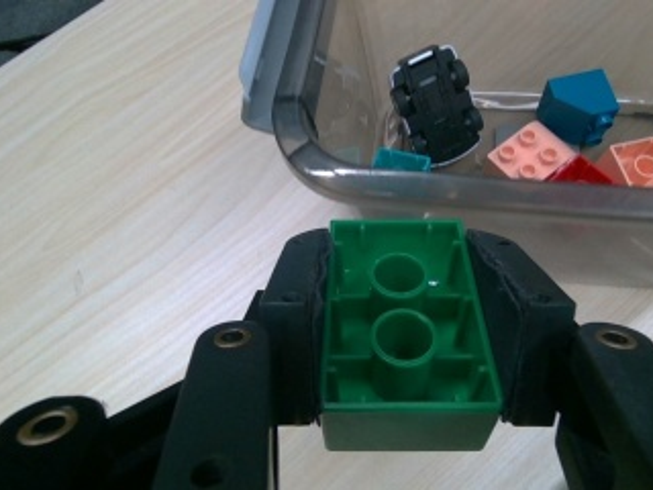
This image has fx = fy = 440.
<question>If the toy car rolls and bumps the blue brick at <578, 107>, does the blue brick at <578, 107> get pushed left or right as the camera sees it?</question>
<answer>right</answer>
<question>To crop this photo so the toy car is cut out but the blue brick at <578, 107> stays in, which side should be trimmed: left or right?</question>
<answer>left</answer>
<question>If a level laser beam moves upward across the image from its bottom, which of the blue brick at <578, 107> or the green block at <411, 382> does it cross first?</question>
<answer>the green block</answer>
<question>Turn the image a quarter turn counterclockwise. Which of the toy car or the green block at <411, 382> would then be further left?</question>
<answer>the toy car</answer>
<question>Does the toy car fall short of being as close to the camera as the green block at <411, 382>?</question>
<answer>yes</answer>
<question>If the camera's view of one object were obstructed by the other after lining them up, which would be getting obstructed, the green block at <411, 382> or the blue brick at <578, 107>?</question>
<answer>the blue brick</answer>
